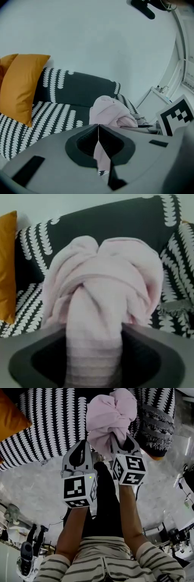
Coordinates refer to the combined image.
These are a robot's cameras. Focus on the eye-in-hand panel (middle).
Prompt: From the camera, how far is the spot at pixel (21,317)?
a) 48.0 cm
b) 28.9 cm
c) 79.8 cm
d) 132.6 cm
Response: a

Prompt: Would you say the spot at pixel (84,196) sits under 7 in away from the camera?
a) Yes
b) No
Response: b

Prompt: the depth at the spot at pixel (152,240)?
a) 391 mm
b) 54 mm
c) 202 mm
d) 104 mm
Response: a

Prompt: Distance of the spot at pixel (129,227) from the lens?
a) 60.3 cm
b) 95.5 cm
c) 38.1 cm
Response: c

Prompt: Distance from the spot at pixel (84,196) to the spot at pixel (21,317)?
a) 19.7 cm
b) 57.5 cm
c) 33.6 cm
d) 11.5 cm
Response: b

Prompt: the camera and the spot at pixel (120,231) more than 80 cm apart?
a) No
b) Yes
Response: a

